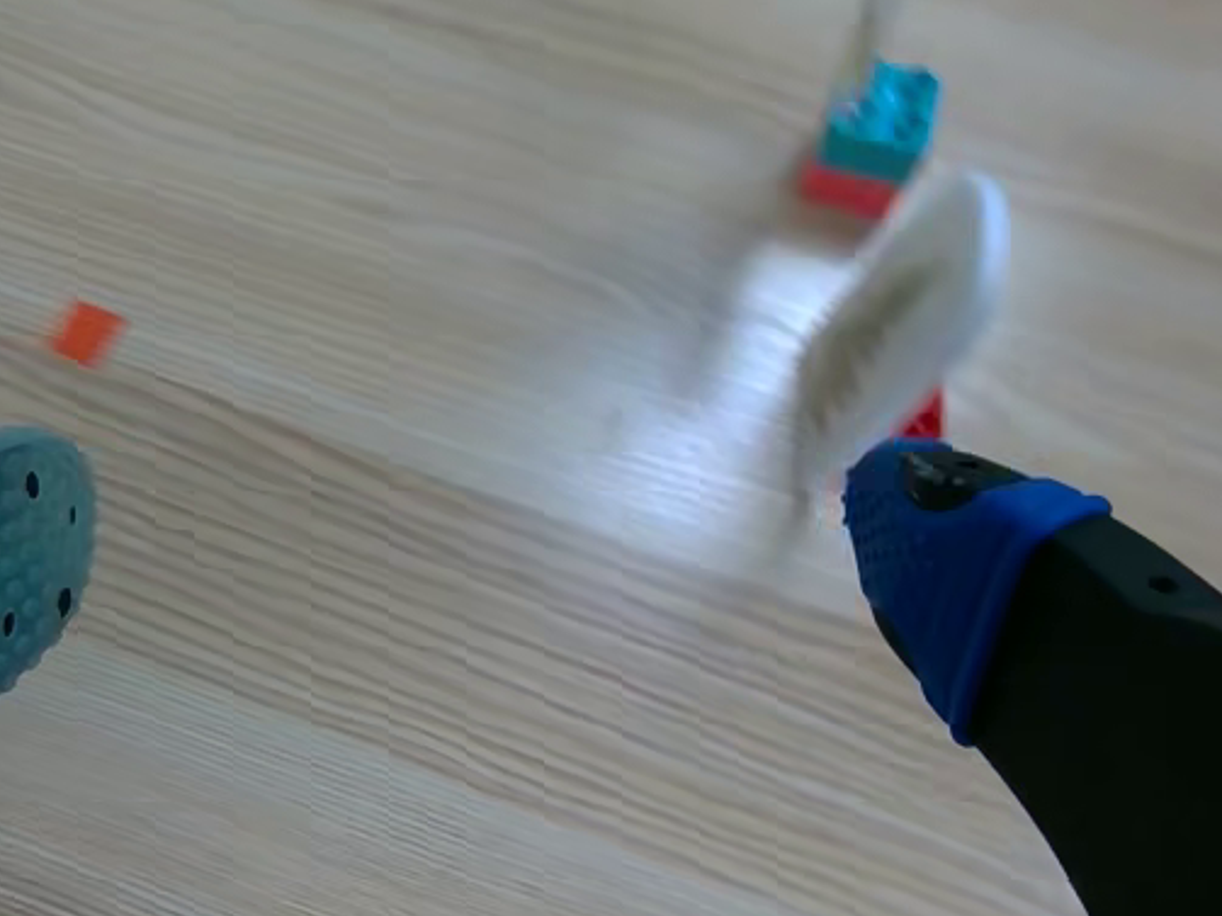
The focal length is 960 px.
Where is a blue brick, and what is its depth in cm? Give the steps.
Location: (875, 137)
Opposite edges: (865, 177), (896, 67)
Span in pixels = √((896 - 865)² + (177 - 67)²) = 114 px
True span ≈ 3.5 cm
Distance from the camera = focal length × true span / span in pixels = 960 × 3.5 / 114 = 29.5 cm
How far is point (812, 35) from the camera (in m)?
0.366
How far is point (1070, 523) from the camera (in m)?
0.085
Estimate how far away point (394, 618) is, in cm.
28.8
